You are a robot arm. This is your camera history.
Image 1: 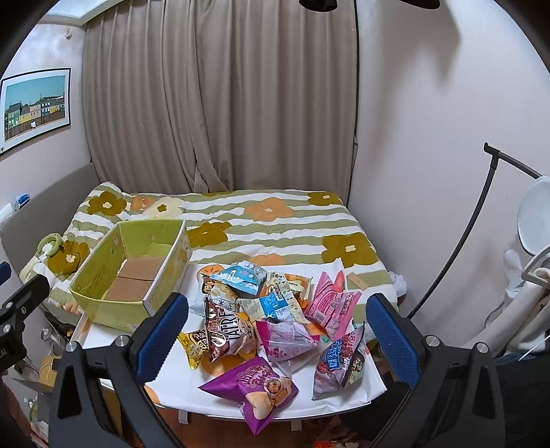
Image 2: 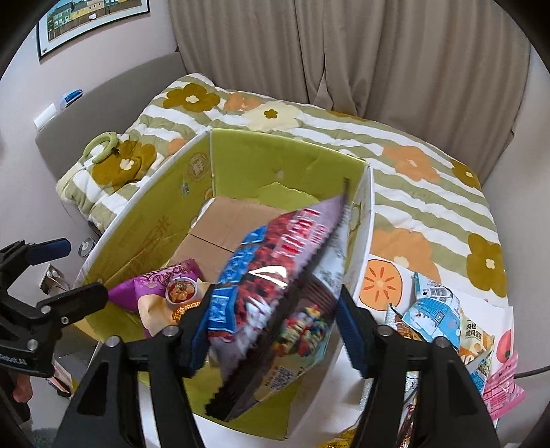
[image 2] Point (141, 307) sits 6 inches from the camera.
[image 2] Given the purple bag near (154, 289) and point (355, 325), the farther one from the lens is the purple bag near (154, 289).
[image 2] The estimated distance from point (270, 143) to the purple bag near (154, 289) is 9 inches.
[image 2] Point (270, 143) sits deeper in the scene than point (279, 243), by 7 inches.
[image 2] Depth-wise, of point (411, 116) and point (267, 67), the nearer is point (411, 116).
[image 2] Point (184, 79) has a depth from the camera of 36 inches.
